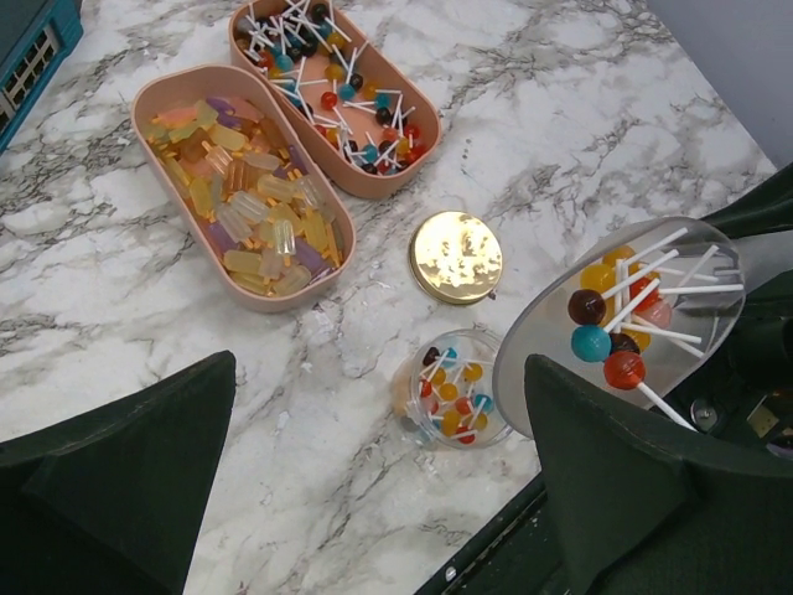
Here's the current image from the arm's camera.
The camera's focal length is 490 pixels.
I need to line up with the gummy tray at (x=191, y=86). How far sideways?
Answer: left: 15.1cm
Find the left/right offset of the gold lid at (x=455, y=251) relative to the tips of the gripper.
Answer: right: 5.4cm
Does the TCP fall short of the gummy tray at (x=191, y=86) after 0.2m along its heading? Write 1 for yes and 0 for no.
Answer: 1
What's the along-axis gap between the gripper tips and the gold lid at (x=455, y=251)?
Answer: 22.0cm
